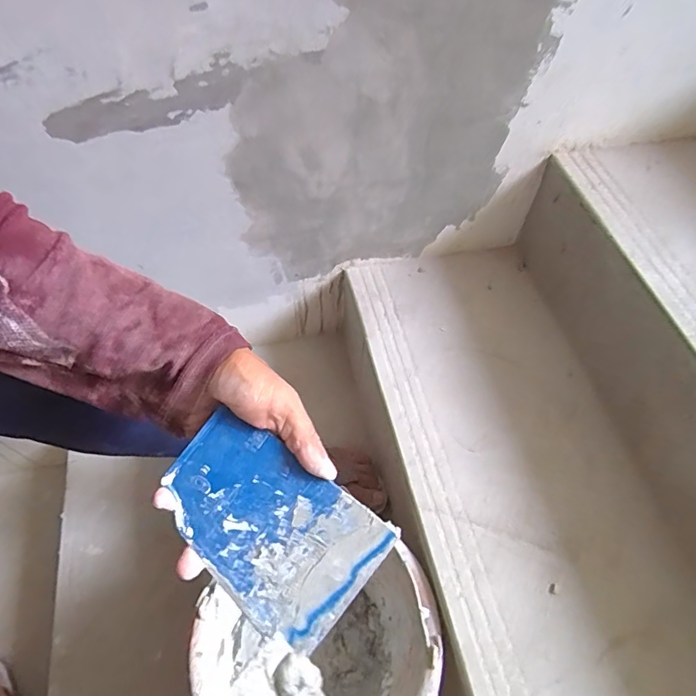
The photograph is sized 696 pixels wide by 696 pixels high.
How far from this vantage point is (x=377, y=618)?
61.5 cm

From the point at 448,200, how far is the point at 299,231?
21.6 centimetres

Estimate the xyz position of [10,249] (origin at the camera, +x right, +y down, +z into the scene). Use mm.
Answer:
(-205, -60, 284)

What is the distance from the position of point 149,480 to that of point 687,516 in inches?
31.94

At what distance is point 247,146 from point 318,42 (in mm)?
131

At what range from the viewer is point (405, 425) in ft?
1.975

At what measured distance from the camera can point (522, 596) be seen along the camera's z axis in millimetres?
493

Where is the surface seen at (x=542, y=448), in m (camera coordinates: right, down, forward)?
(0.243, 0.126, 0.586)

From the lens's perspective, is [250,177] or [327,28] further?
[250,177]

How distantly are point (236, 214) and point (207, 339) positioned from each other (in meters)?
0.326

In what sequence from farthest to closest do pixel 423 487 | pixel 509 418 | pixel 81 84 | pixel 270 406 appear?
pixel 509 418, pixel 423 487, pixel 81 84, pixel 270 406

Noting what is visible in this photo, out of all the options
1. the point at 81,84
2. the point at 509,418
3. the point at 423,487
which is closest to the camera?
the point at 81,84

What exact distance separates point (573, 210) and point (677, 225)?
0.114m

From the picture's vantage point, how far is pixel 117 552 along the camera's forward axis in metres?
0.809

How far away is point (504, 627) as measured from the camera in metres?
0.479

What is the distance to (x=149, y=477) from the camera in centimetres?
85.8

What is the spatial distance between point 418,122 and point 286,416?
40.7 cm

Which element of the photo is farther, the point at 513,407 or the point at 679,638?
the point at 513,407

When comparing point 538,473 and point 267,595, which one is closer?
point 267,595

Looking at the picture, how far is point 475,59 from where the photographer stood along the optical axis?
1.674 ft

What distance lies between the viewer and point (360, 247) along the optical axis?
705 millimetres

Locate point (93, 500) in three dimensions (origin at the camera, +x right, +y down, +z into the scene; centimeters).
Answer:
(-46.8, 28.0, 85.9)

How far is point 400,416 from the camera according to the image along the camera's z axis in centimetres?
61.1
